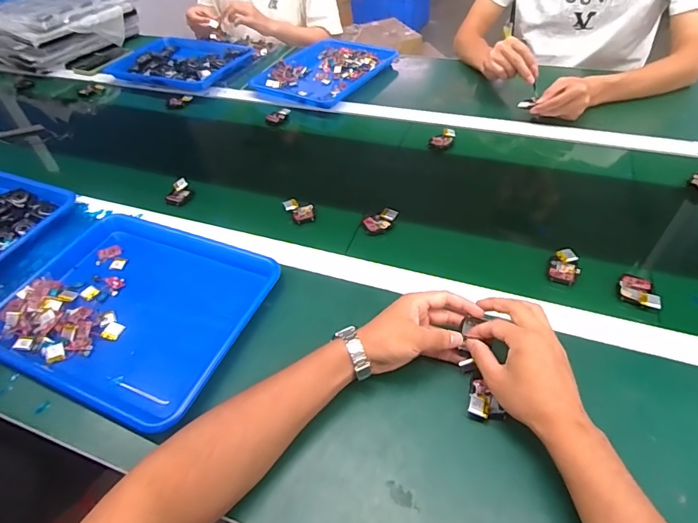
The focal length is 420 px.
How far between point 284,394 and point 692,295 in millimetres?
628

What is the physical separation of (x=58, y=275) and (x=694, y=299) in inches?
36.92

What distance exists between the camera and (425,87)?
952 mm

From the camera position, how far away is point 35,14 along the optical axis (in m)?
1.02

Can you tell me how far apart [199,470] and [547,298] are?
448 mm

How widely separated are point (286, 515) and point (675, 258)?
0.86m

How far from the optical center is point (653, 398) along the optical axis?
43.7 centimetres

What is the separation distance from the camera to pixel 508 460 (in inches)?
16.01

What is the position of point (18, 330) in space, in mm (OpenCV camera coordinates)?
(-416, 86, 543)

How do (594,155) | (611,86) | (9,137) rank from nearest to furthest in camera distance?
(611,86) → (9,137) → (594,155)

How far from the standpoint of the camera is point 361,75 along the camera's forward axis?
3.126 ft

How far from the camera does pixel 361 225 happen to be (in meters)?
0.64

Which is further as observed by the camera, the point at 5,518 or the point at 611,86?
the point at 611,86

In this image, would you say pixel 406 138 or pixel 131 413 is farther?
pixel 406 138

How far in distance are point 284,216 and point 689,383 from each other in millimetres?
552

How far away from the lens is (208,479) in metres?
0.37

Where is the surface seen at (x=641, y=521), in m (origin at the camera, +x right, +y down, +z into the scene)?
(0.219, 0.193, 0.316)

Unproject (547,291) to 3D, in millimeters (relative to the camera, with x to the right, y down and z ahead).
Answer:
(263, 39, 547)

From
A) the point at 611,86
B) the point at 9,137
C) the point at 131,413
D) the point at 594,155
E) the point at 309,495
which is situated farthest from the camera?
the point at 594,155

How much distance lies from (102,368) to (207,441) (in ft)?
0.69

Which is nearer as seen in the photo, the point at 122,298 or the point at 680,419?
the point at 680,419

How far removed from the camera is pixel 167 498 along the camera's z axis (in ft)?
1.16

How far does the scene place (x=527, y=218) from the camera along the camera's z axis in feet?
4.00
